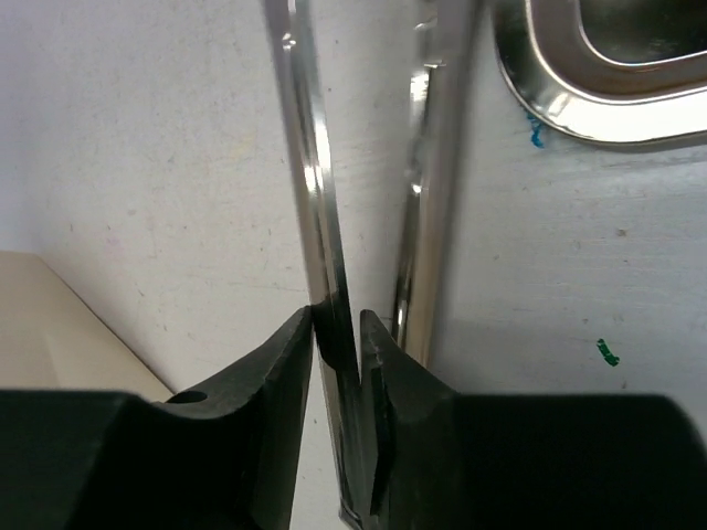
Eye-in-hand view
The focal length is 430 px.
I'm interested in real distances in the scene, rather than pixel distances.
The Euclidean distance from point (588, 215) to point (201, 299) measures 20.0 cm.
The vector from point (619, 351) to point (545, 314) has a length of 2.2 cm.
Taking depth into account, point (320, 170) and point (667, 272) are 11.0 cm apart.
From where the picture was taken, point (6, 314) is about 29.1 cm away.
